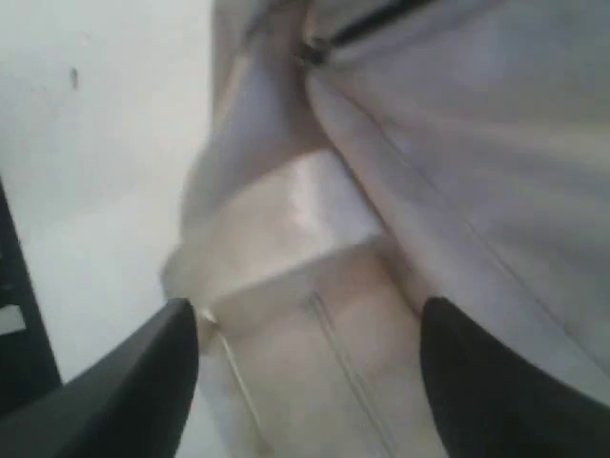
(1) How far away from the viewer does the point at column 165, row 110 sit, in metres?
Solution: 0.297 m
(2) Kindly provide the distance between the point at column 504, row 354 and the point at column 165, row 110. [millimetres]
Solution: 259 mm
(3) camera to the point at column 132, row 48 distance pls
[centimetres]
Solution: 30.9 cm
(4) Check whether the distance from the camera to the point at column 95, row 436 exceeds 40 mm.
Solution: yes
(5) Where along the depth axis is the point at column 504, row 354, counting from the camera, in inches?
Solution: 3.5 in
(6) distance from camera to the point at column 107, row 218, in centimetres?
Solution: 28.8 cm
